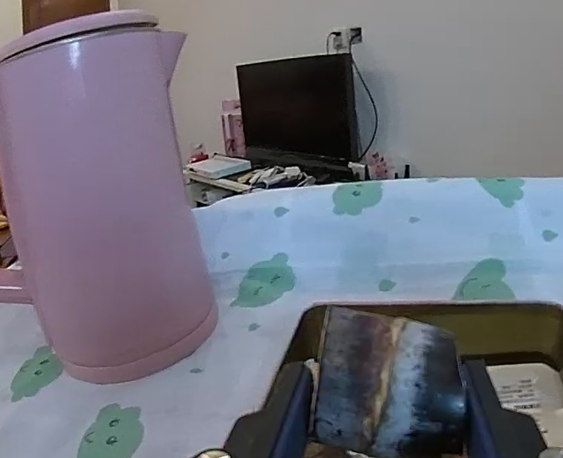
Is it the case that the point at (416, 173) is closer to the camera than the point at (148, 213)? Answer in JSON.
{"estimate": false}
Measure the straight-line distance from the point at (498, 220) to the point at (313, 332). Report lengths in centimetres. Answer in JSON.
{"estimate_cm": 20.5}
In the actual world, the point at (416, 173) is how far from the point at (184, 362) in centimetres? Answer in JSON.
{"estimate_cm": 154.4}
